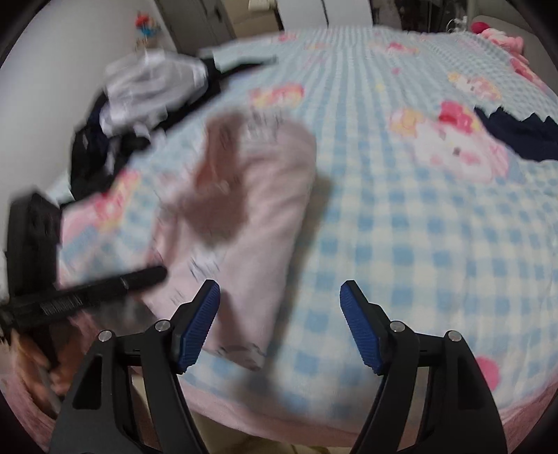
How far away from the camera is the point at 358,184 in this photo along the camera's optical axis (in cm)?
16.5

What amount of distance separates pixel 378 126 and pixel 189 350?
272mm

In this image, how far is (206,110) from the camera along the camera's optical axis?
0.378 m

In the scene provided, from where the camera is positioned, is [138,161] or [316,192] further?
[138,161]

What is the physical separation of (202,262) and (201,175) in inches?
2.39

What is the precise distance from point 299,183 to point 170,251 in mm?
112

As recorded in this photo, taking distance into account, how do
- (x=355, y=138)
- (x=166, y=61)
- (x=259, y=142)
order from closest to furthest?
(x=259, y=142), (x=355, y=138), (x=166, y=61)

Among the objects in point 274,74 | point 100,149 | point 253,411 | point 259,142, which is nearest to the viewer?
point 253,411

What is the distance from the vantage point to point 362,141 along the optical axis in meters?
0.201

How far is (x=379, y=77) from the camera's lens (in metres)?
0.312

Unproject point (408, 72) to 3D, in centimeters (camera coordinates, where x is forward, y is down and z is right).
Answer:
(32.3, -35.8, 30.2)

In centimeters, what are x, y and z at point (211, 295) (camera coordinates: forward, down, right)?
(10.2, 3.4, -3.3)

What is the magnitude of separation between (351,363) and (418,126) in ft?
0.865

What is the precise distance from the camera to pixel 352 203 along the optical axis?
0.156 m

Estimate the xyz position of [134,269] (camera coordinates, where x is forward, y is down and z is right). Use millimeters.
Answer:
(137, 32, -109)

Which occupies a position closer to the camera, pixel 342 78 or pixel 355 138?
pixel 355 138

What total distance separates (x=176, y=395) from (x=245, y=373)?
0.267 feet

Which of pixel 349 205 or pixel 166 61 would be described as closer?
pixel 349 205

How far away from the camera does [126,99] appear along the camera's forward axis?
12.01 inches

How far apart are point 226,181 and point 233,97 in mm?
365

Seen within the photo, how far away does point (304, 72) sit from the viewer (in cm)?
41.4

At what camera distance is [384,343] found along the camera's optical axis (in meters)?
0.063

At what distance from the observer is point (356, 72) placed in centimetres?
35.0
